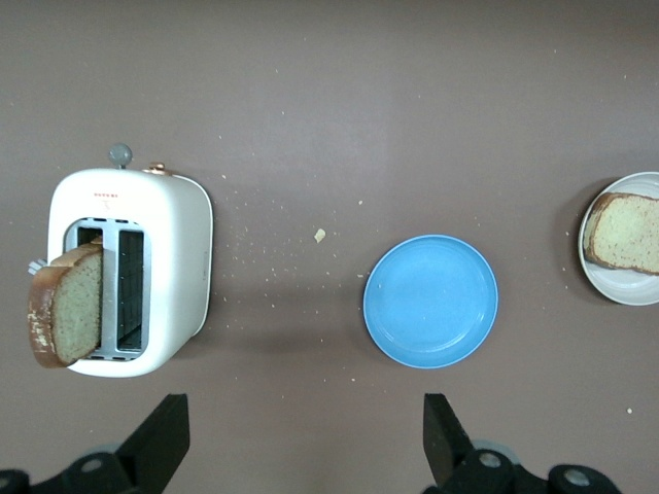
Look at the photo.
The real-world distance between the surface at column 523, row 357 and the surface at column 43, row 100 is approximately 78.8 cm.
The distance from the camera to the surface at column 458, row 348 is 59.7 cm.
The distance from the surface at column 257, row 121 to the surface at column 497, row 137 is 34.6 cm.
From the viewpoint of this photo, the surface at column 523, row 357 is 61.9 cm away.
From the look of it, the surface at column 257, row 121 is 55.6 cm from the camera.
From the lens, the surface at column 497, row 137 is about 57.8 cm away.
Measured point to point, the surface at column 458, row 348 and the surface at column 192, row 367 are 39.9 cm apart.
